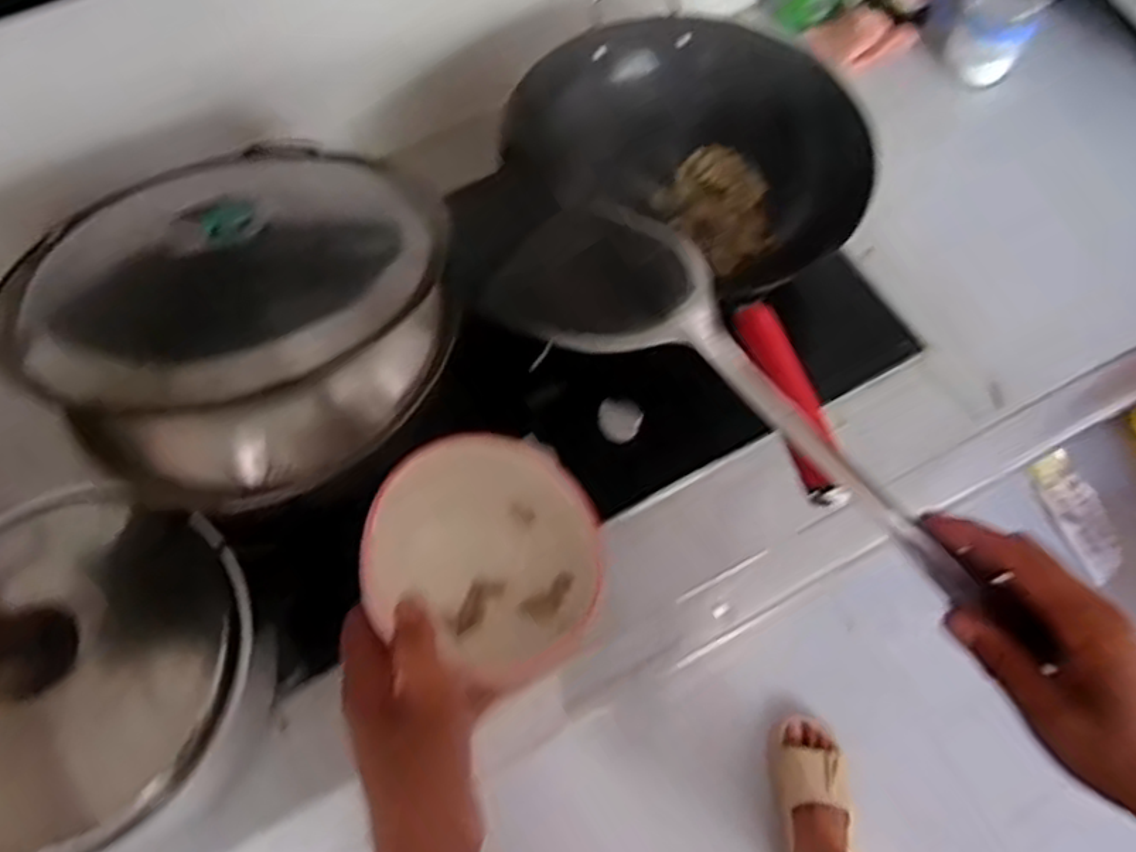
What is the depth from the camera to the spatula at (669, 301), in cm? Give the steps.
Edges: (487, 286), (1060, 649)
Actual size across the view ~ 36.0 cm
Size in the image = sqrt((1060 - 487)**2 + (649 - 286)**2) = 678 px
Focal length ~ 880 px
Depth = focal length * actual size / size in the image = 880 * 36.0 / 678 = 46.7 cm
